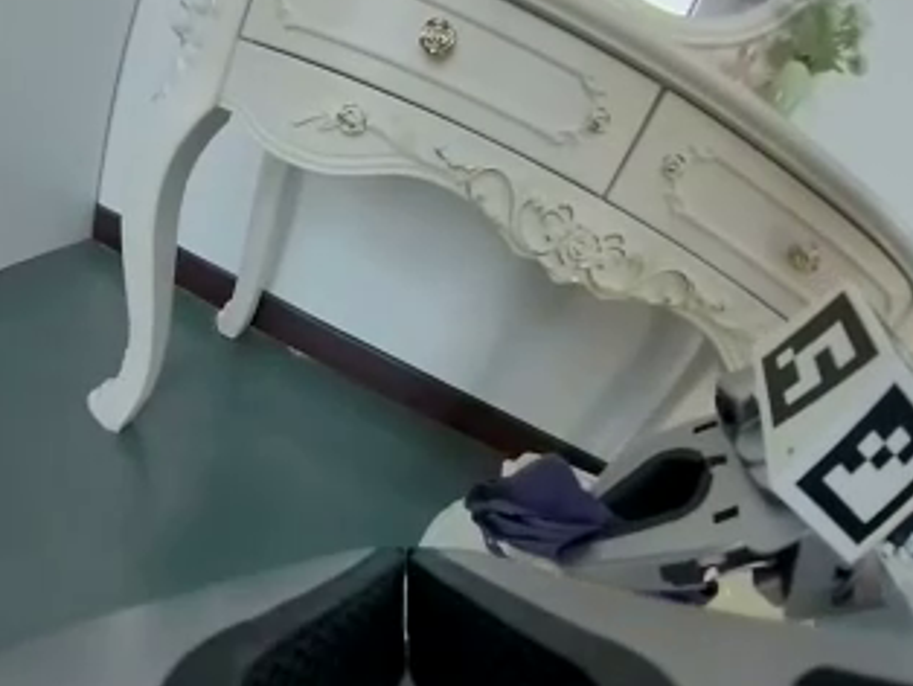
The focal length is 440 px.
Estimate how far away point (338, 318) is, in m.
0.998
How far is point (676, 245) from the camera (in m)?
0.387
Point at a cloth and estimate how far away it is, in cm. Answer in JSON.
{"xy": [539, 510], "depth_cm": 22.6}
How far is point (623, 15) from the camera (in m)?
0.308
